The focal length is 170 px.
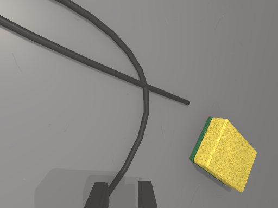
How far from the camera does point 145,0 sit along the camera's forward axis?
17.9 cm

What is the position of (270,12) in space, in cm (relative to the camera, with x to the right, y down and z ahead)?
(25.8, -17.9, 32.6)

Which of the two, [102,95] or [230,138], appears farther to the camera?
[230,138]

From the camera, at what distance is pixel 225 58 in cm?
25.9

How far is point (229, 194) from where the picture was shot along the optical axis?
0.287 metres

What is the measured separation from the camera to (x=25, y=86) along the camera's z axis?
0.128 m

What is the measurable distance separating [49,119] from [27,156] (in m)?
0.032

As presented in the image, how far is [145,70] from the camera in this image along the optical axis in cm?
18.3

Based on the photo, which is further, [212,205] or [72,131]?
[212,205]

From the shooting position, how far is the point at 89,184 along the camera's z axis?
159 mm

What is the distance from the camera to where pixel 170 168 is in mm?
212

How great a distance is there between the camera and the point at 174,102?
0.685 feet

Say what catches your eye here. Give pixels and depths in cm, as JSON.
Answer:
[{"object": "sponge", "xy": [224, 153], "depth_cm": 22.1}]

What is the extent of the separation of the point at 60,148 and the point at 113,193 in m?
0.074

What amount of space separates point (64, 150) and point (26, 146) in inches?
1.12

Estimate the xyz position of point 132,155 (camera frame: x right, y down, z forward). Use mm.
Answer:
(-7, 54, 174)

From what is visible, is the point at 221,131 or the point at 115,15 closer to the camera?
the point at 115,15

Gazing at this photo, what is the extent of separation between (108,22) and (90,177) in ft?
0.491
